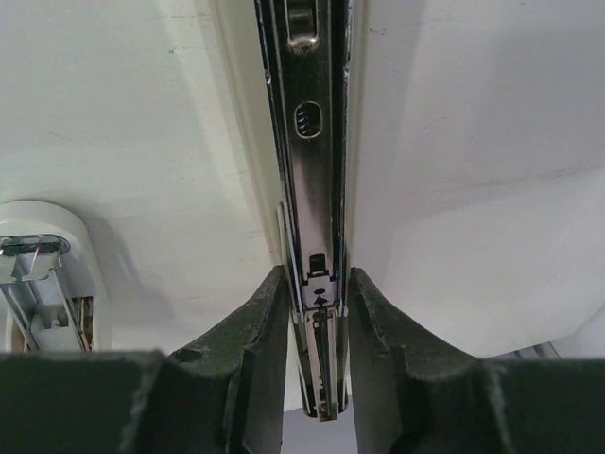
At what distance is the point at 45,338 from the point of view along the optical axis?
5.36 inches

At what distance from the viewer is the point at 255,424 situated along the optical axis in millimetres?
66

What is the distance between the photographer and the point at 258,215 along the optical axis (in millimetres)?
145

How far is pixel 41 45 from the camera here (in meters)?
0.090

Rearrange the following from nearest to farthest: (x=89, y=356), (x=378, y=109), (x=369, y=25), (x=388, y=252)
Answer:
(x=89, y=356), (x=369, y=25), (x=378, y=109), (x=388, y=252)

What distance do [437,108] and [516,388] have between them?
11.0 centimetres

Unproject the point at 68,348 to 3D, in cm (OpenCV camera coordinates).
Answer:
(-8.0, 4.2, 14.2)

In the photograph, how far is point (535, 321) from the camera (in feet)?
0.995

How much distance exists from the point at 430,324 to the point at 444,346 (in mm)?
191

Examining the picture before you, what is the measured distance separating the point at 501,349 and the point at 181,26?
346 millimetres

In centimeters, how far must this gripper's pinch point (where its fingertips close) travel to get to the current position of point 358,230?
2.7

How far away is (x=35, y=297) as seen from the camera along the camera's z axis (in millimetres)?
133

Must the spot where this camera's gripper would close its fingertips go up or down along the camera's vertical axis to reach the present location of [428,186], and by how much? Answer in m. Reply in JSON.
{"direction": "up", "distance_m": 0.033}

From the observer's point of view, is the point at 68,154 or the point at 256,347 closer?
the point at 256,347

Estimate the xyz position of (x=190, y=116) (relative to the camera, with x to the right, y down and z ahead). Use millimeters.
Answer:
(-30, -30, 111)

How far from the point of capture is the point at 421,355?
7.1cm

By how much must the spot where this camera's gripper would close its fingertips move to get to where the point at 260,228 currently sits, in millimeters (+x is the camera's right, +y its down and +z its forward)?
(-21, -17, 1)

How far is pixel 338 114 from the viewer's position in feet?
0.295

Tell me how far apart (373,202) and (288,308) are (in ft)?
0.180

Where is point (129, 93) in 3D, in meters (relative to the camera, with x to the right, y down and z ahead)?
(-0.043, -0.033, 0.103)

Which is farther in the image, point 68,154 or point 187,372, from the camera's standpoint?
point 68,154

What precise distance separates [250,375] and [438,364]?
3.0cm

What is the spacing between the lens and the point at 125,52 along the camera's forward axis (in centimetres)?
9.5

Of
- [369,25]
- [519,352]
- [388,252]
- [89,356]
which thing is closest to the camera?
[89,356]

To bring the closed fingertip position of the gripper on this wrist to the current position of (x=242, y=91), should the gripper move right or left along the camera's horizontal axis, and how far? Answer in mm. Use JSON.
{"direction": "left", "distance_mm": 22}

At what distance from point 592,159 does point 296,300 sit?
0.451 feet

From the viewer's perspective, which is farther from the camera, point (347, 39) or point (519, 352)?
point (519, 352)
